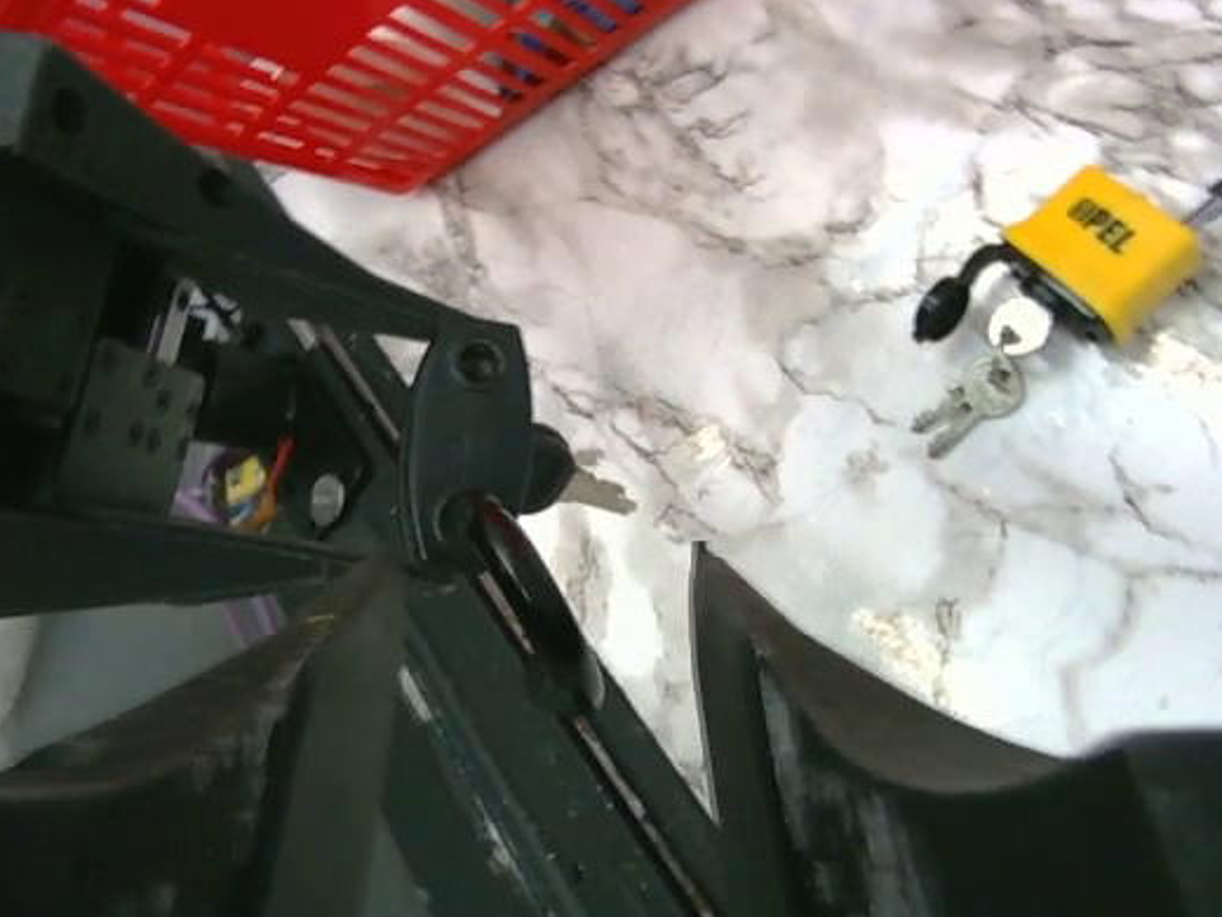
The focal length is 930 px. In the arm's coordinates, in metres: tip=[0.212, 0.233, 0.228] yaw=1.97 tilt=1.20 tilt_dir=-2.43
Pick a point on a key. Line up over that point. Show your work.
Key: at (992, 389)
Where the gripper would land: (963, 614)
Offset right in the image ≈ 0.018 m
Offset up in the image ≈ 0.075 m
Image right, in the arm's axes = (cos(yaw), sin(yaw)) = (cos(1.97), sin(1.97)) = (-0.389, 0.921)
Image up, in the arm's axes = (-sin(yaw), cos(yaw)) = (-0.921, -0.389)
Move = offset right * image right + offset up * image up = 0.018 * (-0.389, 0.921) + 0.075 * (-0.921, -0.389) = (-0.076, -0.013) m
New position = tip + move = (0.212, 0.233) + (-0.076, -0.013) = (0.136, 0.220) m
Distance to move = sqrt((-0.076)^2 + (-0.013)^2) = 0.077 m
Lined up before moving (within 0.02 m)? 0.077 >= 0.02, so no
